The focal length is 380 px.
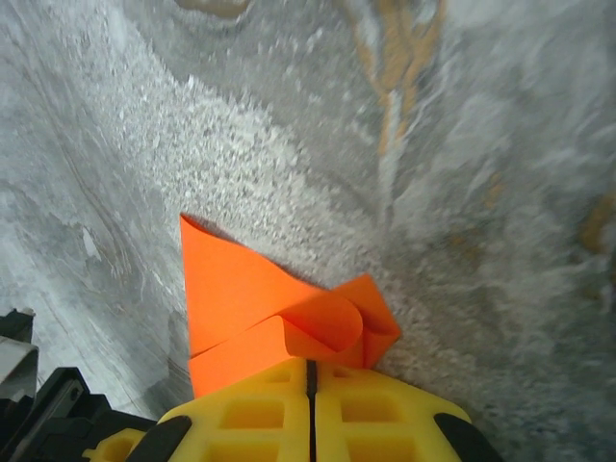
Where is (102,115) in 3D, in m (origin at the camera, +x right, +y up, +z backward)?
(-0.078, 0.044, -0.140)

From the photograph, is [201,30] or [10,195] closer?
[201,30]

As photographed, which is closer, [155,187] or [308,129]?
[308,129]

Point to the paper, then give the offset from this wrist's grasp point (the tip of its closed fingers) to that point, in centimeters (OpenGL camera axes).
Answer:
(241, 289), offset (-2.1, 1.9, -1.4)

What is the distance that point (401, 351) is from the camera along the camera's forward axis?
0.08 meters

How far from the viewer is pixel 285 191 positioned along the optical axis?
0.08 metres

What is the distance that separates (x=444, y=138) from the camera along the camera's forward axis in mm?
57

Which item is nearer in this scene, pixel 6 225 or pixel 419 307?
pixel 419 307

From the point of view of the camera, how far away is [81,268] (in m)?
0.23

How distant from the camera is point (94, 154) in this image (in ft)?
0.51

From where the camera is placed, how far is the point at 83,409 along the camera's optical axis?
195 mm

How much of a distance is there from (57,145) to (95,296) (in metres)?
0.09

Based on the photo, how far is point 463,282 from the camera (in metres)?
0.06

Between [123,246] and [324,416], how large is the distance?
137 millimetres

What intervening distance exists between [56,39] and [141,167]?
71mm

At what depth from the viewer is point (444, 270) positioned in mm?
64

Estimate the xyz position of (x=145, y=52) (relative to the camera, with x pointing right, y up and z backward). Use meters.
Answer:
(-0.047, 0.051, -0.106)

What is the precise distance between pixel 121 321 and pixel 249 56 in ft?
0.59
